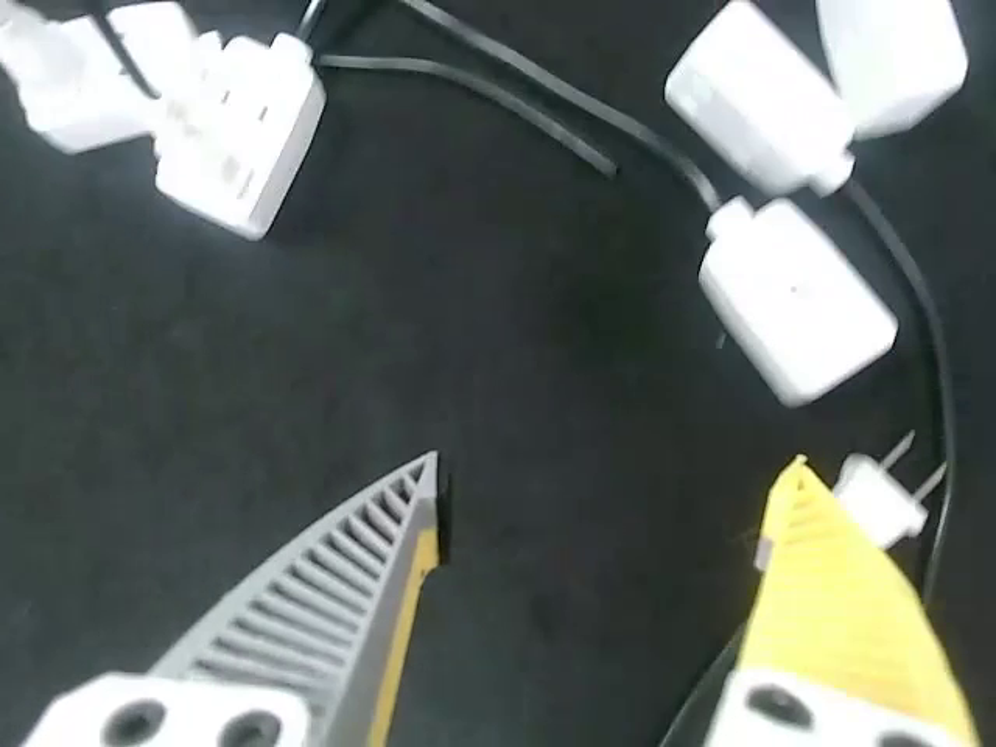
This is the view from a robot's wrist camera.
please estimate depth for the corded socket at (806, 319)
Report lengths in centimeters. 19.3
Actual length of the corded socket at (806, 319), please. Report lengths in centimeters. 5.7
